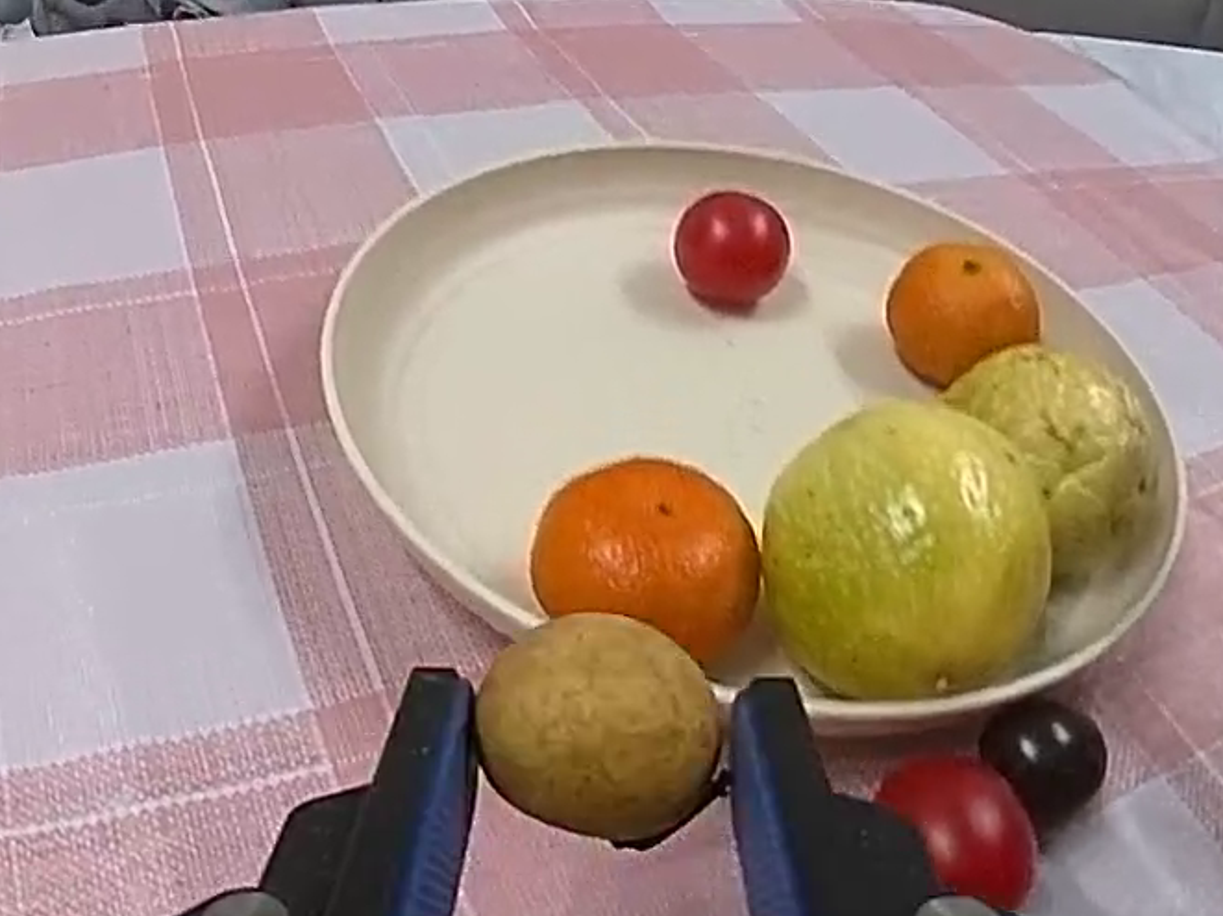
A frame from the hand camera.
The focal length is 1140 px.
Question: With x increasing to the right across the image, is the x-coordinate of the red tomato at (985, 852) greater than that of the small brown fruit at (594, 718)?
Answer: Yes

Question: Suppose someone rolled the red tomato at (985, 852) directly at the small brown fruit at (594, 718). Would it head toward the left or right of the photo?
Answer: Left

